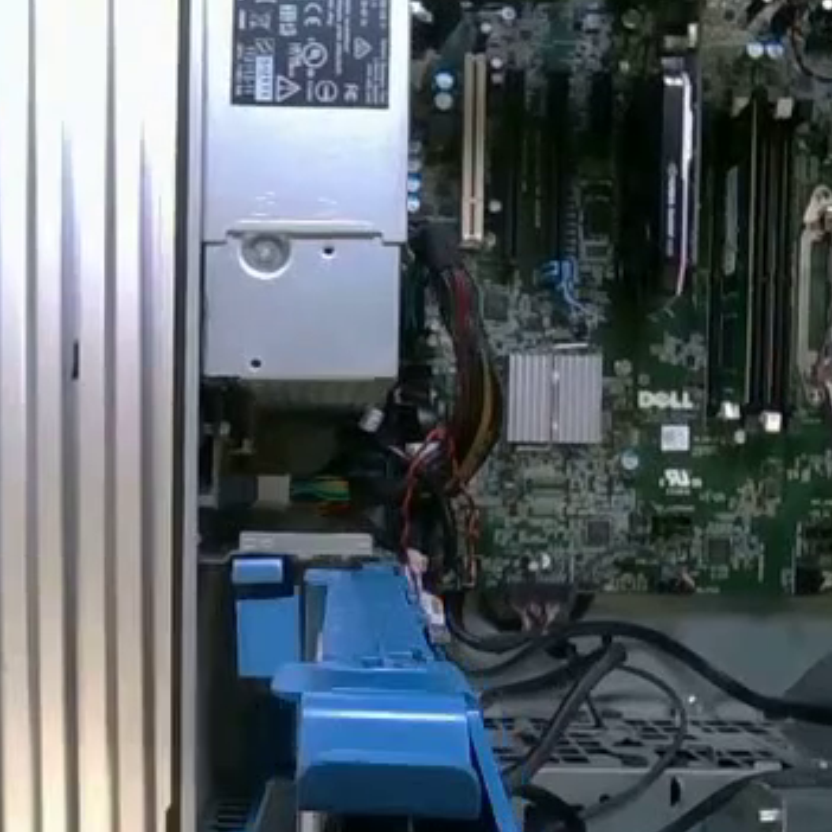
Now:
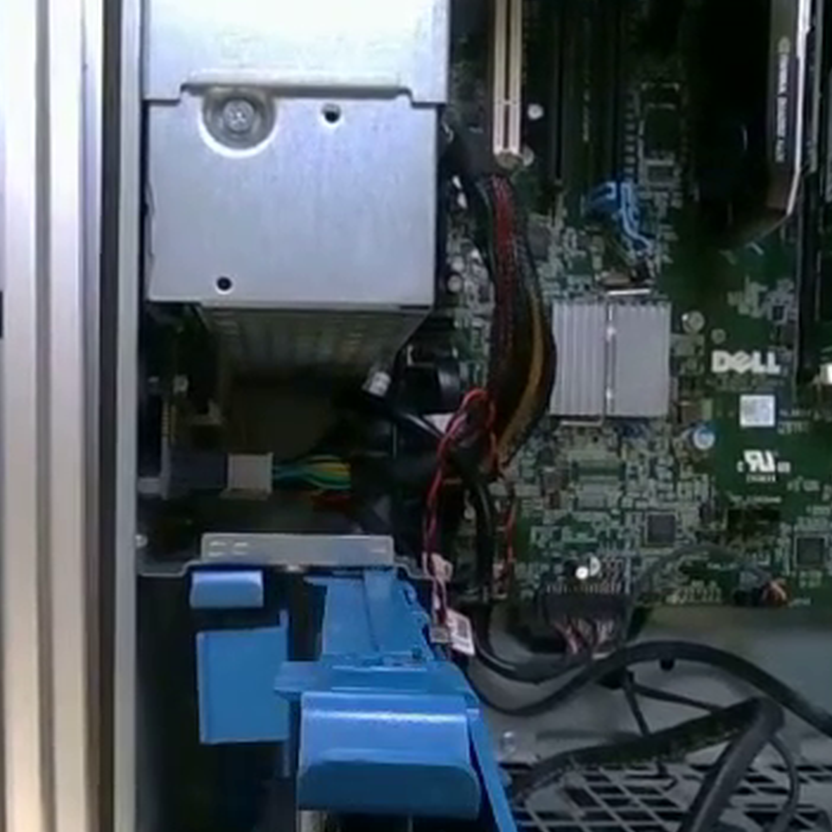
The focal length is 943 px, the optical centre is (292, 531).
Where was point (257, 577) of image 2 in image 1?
[278, 562]
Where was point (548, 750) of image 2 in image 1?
[507, 703]
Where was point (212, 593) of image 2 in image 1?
[246, 573]
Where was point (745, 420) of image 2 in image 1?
[665, 445]
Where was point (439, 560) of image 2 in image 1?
[416, 554]
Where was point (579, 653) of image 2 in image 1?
[532, 629]
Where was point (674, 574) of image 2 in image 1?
[608, 568]
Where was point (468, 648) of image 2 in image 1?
[439, 621]
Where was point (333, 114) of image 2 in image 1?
[329, 250]
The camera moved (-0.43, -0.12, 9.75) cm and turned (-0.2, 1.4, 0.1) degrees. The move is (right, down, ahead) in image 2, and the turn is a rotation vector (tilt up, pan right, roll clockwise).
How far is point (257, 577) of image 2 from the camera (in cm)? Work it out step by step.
Same point in image 1: (278, 562)
Lens distortion: small
Without the rotation = (278, 562) rotated by (0.2, -1.4, -0.1) degrees = (255, 559)
Parallax in y = 559 - 577 = -18 px
Pixels from centre = 559 - 531 = 28 px
Depth = (focal length · move down - pixels from centre · move ahead) / parallax = (943 · (-0.12) - 28 · 9.75) / (-18) = (-113.16 - 273) / (-18) = -386.16 / (-18) = 21.5 cm
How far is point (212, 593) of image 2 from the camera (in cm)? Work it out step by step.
Same point in image 1: (246, 573)
Lens distortion: small
Without the rotation = (246, 573) rotated by (0.2, -1.4, -0.1) degrees = (223, 570)
Parallax in y = 570 - 593 = -23 px
Pixels from centre = 570 - 531 = 39 px
Depth = (focal length · move down - pixels from centre · move ahead) / parallax = (943 · (-0.12) - 39 · 9.75) / (-23) = (-113.16 - 380.25) / (-23) = -493.41 / (-23) = 21.5 cm
